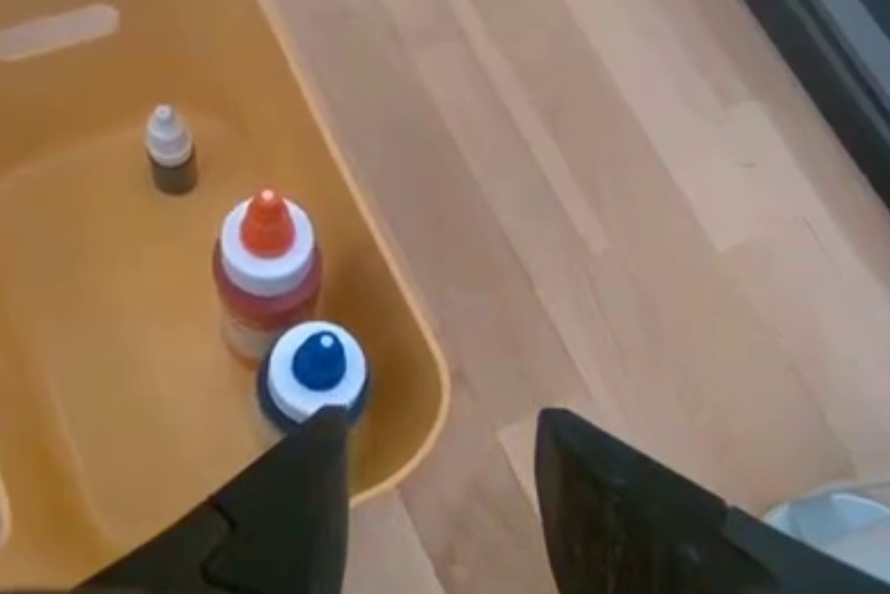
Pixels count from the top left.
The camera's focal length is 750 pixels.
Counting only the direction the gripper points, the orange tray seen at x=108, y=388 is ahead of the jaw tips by 16.9 cm.
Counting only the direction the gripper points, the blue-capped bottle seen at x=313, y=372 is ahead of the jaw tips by 9.4 cm.
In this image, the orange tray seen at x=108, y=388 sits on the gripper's left.
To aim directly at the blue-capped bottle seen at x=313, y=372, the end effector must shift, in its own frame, down.
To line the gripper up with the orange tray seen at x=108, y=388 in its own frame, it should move 11.7 cm to the left and 6.7 cm down.
